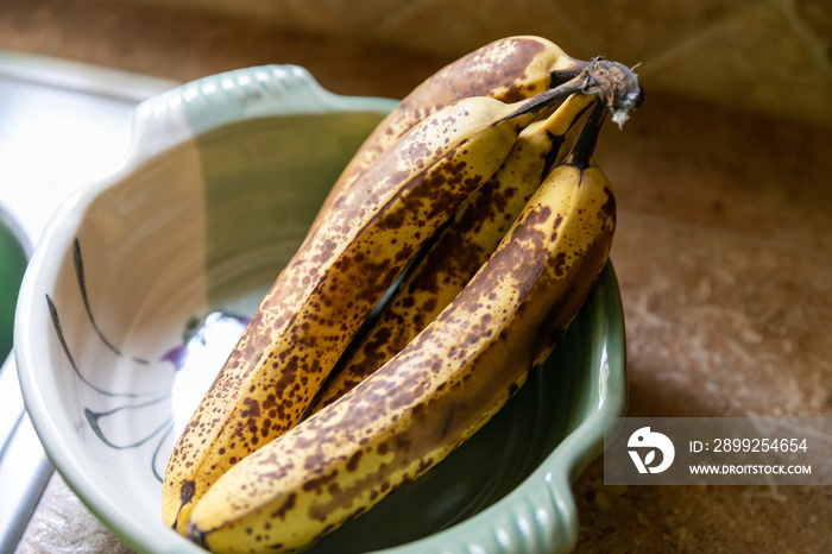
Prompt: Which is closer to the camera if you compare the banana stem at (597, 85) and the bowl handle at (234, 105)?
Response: The banana stem is the nearer one.

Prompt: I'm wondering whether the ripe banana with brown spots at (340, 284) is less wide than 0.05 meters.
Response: Yes.

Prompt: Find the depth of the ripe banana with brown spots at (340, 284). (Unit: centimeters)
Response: Depth: 36.0 centimeters.

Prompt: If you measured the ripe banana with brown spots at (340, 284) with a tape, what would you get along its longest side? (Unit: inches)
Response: 7.5 inches or so.

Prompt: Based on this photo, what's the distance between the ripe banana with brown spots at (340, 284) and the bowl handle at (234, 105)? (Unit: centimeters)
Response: I'd say 9.0 centimeters.

